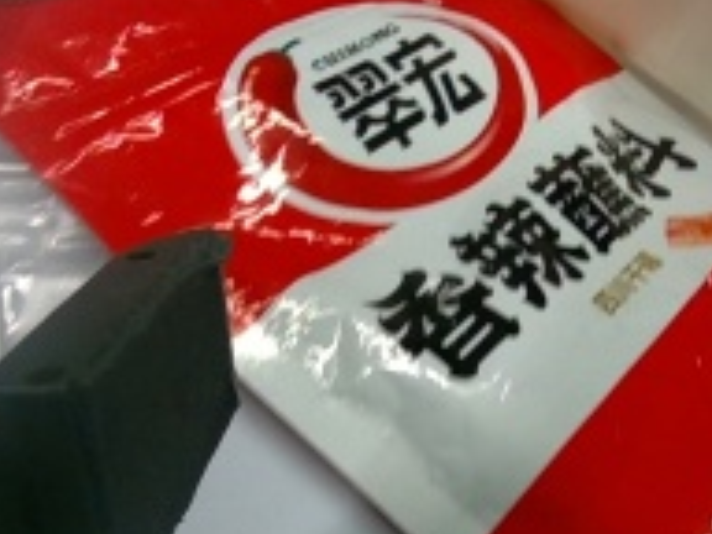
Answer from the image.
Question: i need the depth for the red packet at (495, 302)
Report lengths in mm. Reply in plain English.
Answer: About 161 mm from the camera.

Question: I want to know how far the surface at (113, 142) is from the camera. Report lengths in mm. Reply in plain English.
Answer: The surface at (113, 142) sits about 171 mm away.

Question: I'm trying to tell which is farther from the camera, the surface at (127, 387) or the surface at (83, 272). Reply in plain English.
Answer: Farther: the surface at (83, 272)

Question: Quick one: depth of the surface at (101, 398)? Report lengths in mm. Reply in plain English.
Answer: I'd estimate 76 mm.

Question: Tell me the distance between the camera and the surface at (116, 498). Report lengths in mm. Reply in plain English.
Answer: The camera is 77 mm from the surface at (116, 498).

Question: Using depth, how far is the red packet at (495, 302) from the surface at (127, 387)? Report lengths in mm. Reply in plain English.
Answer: 94 mm

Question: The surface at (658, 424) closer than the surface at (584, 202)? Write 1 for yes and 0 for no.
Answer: 1

